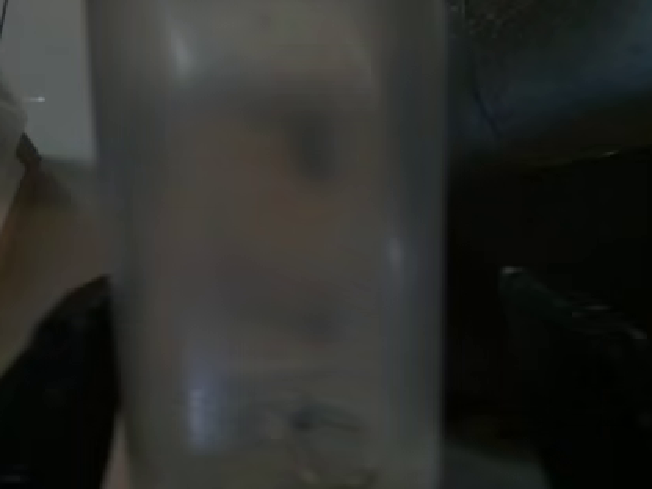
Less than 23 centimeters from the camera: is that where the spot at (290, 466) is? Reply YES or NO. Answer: YES
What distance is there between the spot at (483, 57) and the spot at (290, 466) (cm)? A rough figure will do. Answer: ~23 centimeters
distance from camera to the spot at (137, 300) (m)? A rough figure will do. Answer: Roughly 0.09 meters.
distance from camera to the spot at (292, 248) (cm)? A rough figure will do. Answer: That's 8 centimeters.
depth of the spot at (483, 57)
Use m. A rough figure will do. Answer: Roughly 0.28 meters from the viewpoint.
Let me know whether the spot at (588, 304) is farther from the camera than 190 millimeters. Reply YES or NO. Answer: NO
